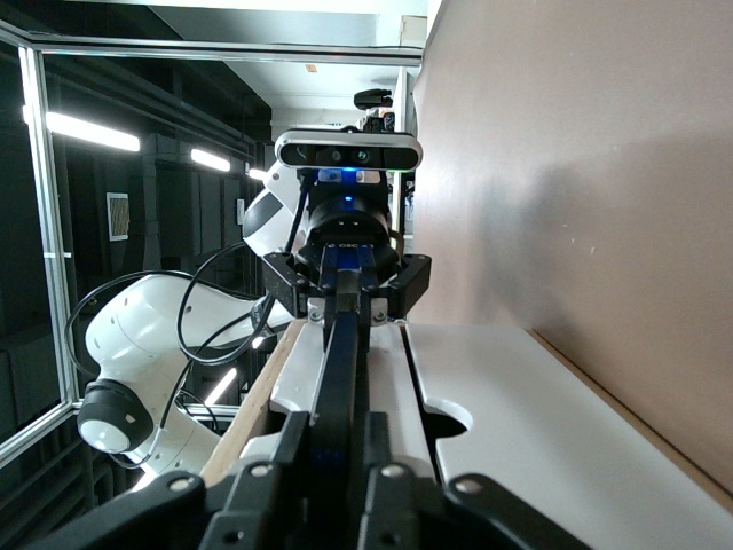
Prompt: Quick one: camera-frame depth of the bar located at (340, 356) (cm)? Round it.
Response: 19 centimeters

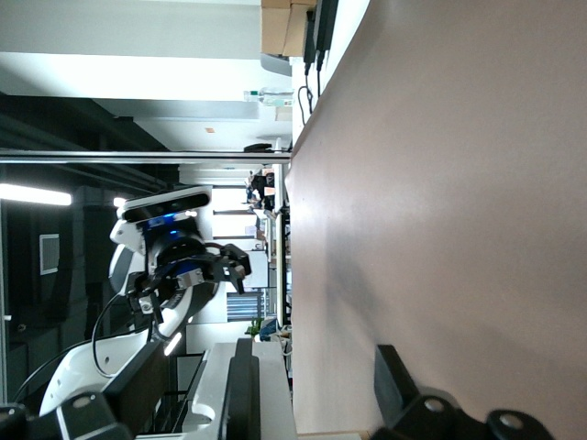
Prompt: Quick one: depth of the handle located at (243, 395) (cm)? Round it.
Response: 20 centimeters

